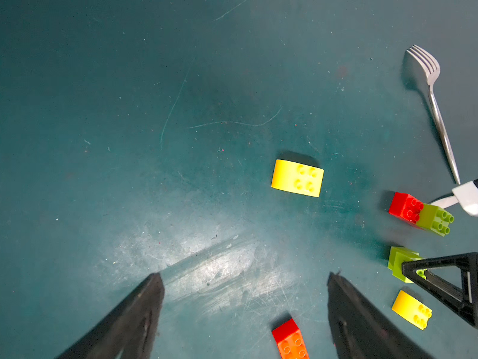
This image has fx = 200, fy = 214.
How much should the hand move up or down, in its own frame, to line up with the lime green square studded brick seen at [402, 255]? down 134 mm
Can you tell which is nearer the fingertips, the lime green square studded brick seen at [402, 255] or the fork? lime green square studded brick
